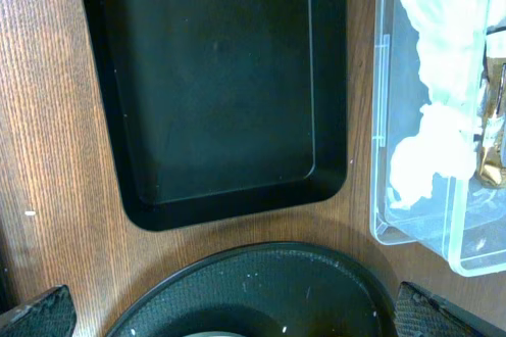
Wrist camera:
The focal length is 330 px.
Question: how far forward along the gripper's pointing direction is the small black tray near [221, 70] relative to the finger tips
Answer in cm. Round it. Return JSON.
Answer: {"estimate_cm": 22}

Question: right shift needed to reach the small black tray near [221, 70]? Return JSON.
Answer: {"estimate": false}

